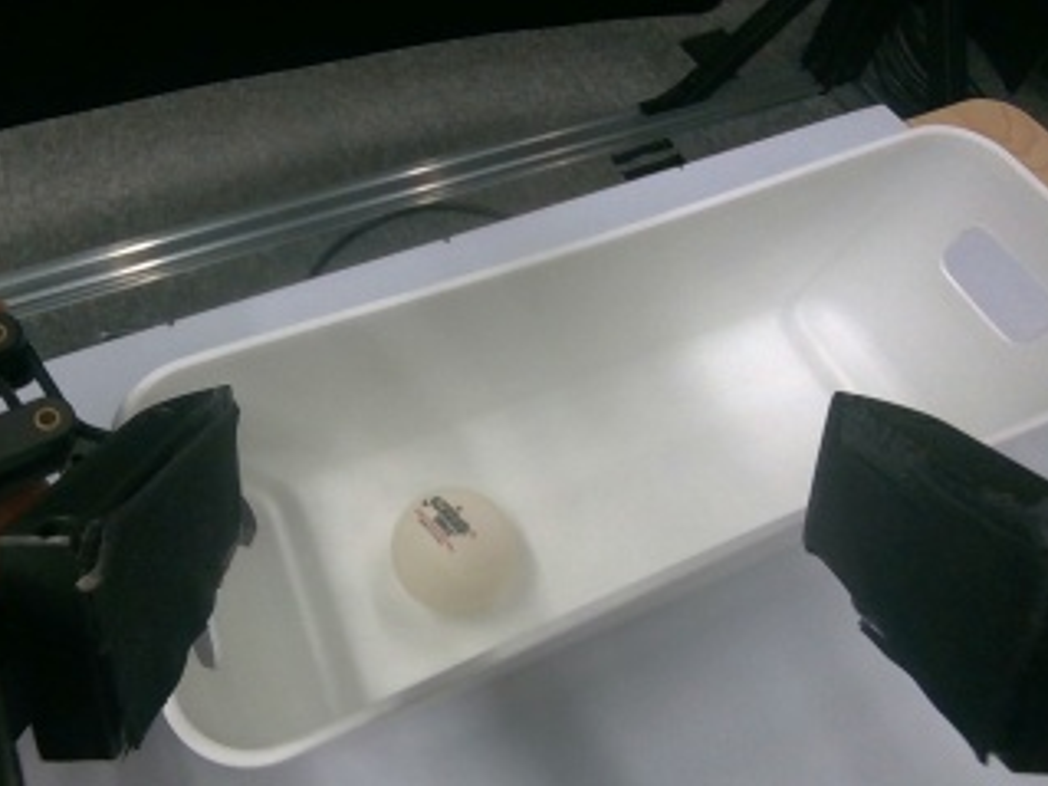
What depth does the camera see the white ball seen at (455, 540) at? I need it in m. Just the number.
0.255

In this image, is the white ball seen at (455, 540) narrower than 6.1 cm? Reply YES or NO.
YES

